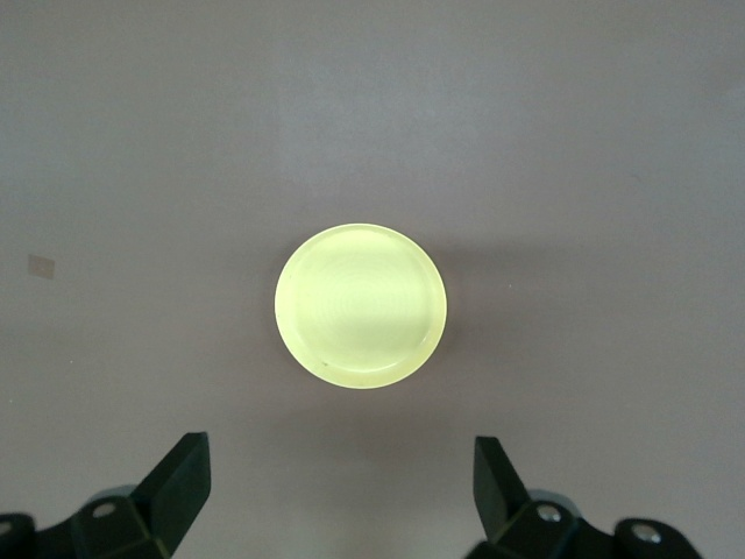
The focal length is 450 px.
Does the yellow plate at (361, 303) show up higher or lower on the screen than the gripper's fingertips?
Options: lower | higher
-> higher
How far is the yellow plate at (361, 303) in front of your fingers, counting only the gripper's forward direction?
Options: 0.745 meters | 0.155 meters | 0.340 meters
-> 0.340 meters
